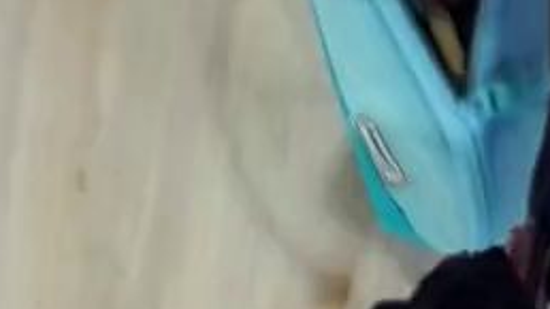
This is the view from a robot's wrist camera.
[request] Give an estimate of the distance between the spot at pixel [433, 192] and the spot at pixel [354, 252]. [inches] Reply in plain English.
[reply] The real-world distance between the spot at pixel [433, 192] and the spot at pixel [354, 252] is approximately 3.4 in.
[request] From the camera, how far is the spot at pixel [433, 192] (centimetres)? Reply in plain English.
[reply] The camera is separated from the spot at pixel [433, 192] by 29.9 cm.
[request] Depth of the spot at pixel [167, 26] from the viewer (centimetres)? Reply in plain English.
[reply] The camera is separated from the spot at pixel [167, 26] by 38.2 cm.
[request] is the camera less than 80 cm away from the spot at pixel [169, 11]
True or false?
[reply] True.
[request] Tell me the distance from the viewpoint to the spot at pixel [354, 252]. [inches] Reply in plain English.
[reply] The spot at pixel [354, 252] lies at roughly 14.8 in from the camera.
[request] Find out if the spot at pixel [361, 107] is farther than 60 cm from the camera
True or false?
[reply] False.
